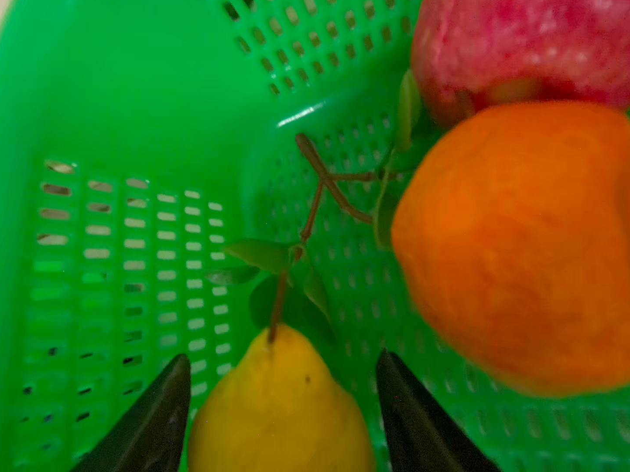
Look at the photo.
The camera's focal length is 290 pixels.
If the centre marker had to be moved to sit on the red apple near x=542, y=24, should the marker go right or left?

right

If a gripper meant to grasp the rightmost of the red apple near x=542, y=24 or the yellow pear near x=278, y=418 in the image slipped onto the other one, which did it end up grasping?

the yellow pear

